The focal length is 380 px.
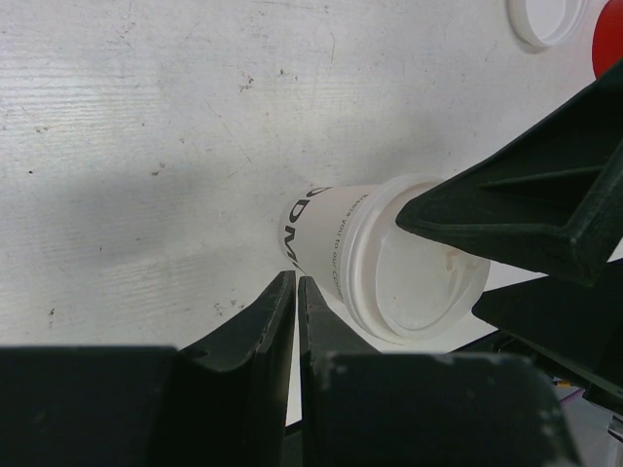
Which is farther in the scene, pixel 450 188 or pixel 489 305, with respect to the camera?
pixel 489 305

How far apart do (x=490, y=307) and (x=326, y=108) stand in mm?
173

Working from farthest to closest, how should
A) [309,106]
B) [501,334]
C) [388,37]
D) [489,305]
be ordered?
[501,334] > [388,37] > [309,106] > [489,305]

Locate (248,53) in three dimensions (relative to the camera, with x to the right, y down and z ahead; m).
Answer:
(-0.039, -0.117, 0.243)

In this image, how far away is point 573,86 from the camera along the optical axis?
0.428 m

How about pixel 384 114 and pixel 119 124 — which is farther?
pixel 384 114

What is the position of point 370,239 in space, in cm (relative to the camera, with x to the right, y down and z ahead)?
(2.8, 0.1, 17.6)

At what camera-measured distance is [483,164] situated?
0.143 m

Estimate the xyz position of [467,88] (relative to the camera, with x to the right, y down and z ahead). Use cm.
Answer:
(14.4, -13.6, 34.5)

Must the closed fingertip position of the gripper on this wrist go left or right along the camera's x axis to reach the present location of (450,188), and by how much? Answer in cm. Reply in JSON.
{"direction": "right", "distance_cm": 6.0}

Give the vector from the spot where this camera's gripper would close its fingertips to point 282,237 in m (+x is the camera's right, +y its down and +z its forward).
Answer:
(-0.014, -0.017, 0.120)

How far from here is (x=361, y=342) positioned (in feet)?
0.278

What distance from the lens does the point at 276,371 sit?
0.104 meters

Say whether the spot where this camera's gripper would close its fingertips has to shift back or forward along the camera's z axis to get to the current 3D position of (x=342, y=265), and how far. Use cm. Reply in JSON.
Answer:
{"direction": "forward", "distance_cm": 3.2}

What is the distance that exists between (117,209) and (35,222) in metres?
0.041

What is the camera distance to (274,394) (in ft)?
0.335

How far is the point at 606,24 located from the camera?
1.379 feet

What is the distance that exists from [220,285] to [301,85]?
14.9 centimetres

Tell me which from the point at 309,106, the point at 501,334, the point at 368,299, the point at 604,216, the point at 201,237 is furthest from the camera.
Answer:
the point at 501,334

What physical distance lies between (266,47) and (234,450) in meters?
0.244

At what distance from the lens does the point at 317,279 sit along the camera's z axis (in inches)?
8.74

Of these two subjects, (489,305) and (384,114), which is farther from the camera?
(384,114)

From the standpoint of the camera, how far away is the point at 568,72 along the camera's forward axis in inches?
16.49

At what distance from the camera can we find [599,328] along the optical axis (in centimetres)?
16.6

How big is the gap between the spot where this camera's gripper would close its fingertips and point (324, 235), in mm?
59

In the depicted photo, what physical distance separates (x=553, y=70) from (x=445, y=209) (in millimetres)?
373
